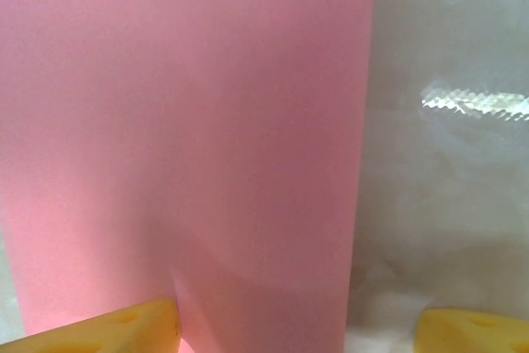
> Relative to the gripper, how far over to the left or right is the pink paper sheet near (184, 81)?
2.3 cm left, approximately.
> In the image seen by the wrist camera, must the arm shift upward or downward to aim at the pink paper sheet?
Go up to aim at the pink paper sheet.
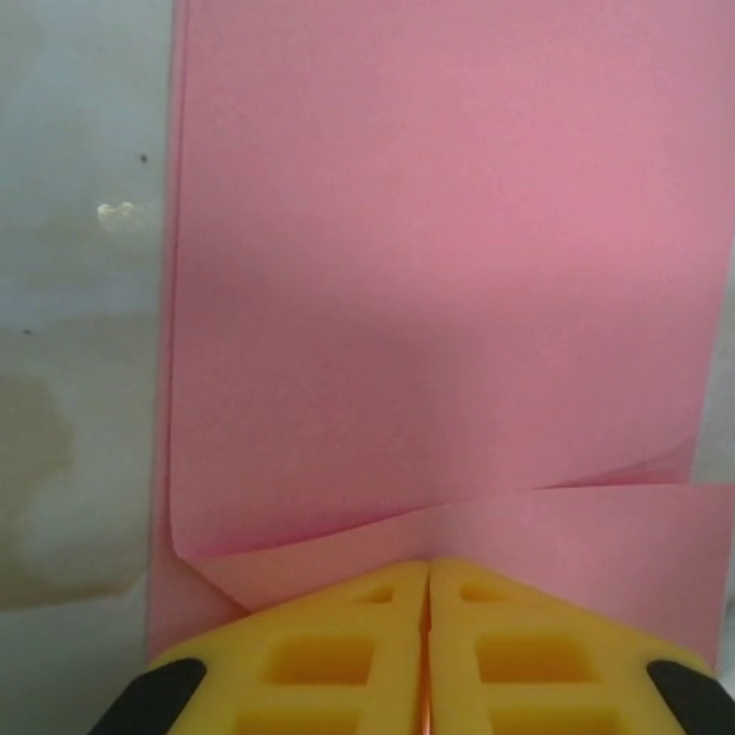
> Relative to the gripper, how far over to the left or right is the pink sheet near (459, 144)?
0.4 cm right, approximately.
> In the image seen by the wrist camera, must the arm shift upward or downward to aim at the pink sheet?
Go up to aim at the pink sheet.
